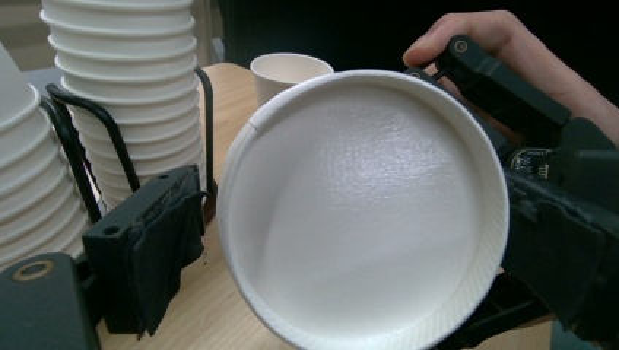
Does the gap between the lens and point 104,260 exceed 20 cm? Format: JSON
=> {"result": false}
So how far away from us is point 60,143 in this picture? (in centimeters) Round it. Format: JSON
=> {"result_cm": 18}
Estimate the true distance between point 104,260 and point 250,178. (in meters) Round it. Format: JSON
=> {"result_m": 0.03}
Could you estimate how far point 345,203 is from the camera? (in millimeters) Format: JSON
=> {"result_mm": 85}
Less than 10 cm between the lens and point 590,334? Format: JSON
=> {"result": true}
